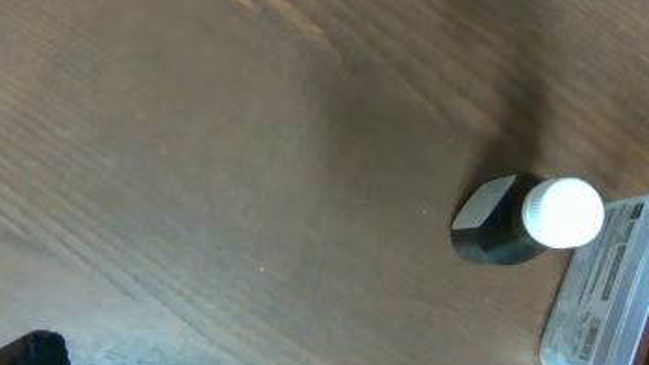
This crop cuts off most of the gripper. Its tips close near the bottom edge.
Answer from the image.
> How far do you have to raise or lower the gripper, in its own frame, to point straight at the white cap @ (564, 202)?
The TCP, moving up or down in the gripper's frame to center on the white cap @ (564, 202), needs to go 62 millimetres down.
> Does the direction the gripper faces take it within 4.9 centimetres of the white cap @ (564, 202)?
No.
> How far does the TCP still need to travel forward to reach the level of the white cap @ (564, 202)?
Ignoring sideways offset, the white cap @ (564, 202) is ahead of the fingertips along the approach axis by 150 millimetres.
